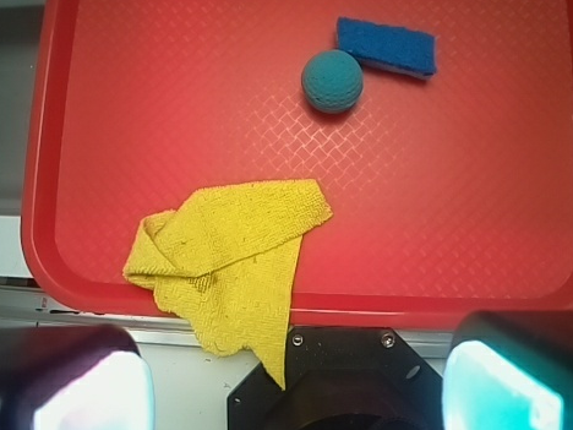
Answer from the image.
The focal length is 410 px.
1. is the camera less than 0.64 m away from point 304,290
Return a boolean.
True
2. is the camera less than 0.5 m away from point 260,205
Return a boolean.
True
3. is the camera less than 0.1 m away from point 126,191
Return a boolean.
False
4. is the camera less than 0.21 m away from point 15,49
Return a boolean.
False
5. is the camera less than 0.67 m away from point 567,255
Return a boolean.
True
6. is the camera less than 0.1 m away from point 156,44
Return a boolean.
False
